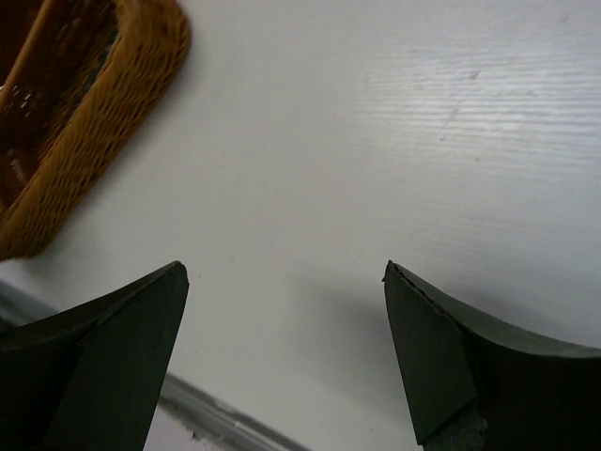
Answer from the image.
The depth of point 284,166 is 27.8 cm.
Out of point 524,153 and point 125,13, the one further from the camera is point 125,13.
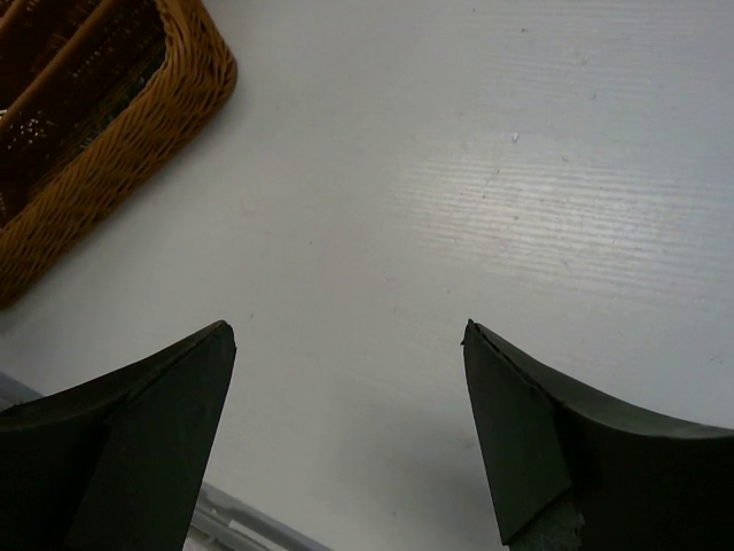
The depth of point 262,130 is 34.8 cm.
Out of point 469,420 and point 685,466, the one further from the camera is point 469,420.
